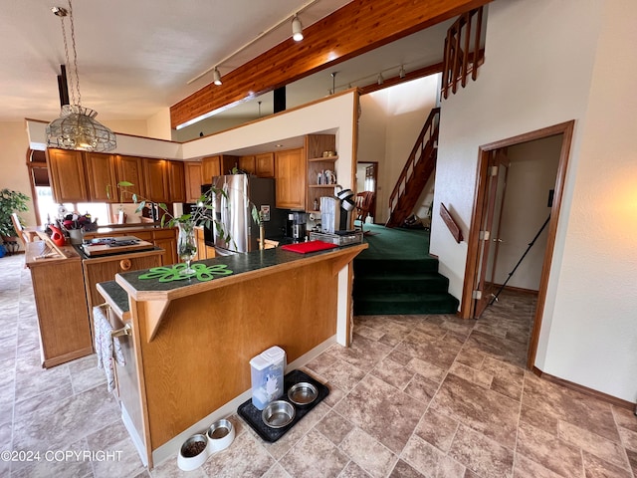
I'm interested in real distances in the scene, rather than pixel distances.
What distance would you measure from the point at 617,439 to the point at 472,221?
86.4 inches

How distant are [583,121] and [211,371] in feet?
11.1

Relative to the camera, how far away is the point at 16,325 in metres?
3.21

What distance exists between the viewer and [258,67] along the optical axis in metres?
3.71

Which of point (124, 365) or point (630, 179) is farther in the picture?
point (630, 179)

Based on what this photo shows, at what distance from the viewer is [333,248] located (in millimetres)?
2254

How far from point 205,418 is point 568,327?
300cm

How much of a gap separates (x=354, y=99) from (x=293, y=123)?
89 centimetres

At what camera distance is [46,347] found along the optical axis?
7.89ft

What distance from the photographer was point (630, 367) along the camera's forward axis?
2.06 m

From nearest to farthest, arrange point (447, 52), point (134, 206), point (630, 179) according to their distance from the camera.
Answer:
point (630, 179), point (447, 52), point (134, 206)

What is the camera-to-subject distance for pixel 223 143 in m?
4.23

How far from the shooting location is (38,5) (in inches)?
100

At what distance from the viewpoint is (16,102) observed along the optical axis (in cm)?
505

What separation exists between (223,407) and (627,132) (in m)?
3.58

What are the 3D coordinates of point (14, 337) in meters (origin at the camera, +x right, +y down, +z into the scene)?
(-3.41, 1.10, 2.94)

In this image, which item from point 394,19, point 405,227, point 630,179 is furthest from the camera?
point 405,227

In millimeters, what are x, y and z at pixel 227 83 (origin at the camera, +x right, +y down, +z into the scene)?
(-1471, -2516, 4234)

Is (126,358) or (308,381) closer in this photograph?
(126,358)

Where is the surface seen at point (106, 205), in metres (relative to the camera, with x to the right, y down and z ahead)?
(-4.95, -0.78, 6.11)

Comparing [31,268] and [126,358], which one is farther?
[31,268]

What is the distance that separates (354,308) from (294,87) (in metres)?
4.46

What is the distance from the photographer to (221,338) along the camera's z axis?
5.90 feet
